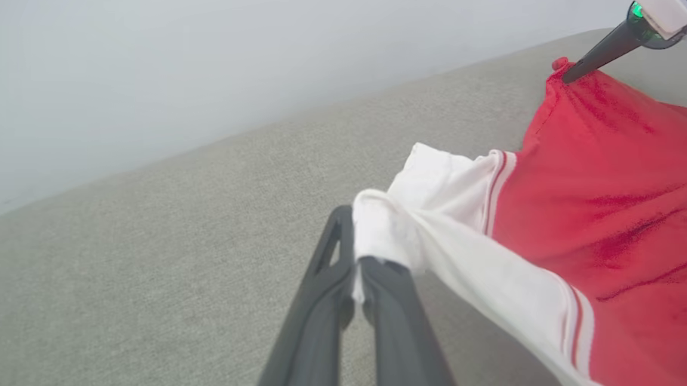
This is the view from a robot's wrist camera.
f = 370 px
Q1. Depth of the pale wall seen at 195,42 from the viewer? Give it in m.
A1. 0.539 m

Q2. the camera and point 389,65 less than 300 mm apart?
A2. no

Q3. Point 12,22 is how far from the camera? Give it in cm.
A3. 45.6 cm

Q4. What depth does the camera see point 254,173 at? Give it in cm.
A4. 37.0 cm

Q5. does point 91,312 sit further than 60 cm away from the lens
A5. no

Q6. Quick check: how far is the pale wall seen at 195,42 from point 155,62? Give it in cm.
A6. 6.2 cm

